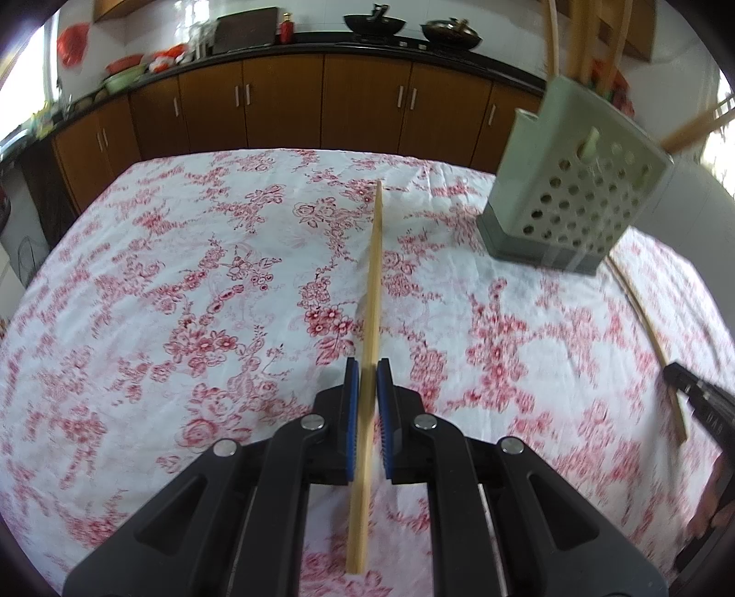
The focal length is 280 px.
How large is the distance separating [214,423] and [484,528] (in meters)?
0.113

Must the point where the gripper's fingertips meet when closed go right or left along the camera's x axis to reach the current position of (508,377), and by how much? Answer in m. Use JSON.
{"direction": "right", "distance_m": 0.077}

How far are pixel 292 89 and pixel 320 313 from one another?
1287 millimetres

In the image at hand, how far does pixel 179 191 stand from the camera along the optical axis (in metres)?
0.218

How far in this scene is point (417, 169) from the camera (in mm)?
273

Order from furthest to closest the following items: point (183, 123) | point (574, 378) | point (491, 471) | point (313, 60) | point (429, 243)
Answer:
point (183, 123), point (313, 60), point (429, 243), point (574, 378), point (491, 471)

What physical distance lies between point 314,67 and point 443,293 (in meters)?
1.261

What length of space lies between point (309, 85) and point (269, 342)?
128.4cm

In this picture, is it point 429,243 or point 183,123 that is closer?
point 429,243

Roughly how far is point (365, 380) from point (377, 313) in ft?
0.128

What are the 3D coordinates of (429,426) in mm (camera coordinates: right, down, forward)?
(18, 36, 73)

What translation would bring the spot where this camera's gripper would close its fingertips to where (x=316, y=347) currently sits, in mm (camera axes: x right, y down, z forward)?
(-24, -11, 5)

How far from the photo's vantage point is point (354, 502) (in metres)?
0.089

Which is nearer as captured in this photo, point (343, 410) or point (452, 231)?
point (343, 410)

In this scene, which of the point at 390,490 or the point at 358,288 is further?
the point at 358,288

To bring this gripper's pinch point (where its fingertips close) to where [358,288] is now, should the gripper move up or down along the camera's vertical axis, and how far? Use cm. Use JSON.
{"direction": "up", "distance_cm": 4.1}

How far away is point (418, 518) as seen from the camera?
0.089 m

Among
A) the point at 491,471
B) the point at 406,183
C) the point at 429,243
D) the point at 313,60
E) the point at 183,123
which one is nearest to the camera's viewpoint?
the point at 491,471

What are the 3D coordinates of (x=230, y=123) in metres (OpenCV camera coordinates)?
(-0.664, -0.865, 1.074)

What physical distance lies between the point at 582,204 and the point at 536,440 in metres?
0.159

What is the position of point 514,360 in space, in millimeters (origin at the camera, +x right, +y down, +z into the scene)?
(84, 34, 141)

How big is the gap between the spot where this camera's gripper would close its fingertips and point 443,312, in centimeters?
5.9

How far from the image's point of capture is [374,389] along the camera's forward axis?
0.118 metres

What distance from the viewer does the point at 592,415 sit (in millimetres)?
119

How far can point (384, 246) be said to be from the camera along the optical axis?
0.616 ft

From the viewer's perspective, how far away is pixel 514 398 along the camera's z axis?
0.127 meters

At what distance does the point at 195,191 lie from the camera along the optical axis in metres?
0.218
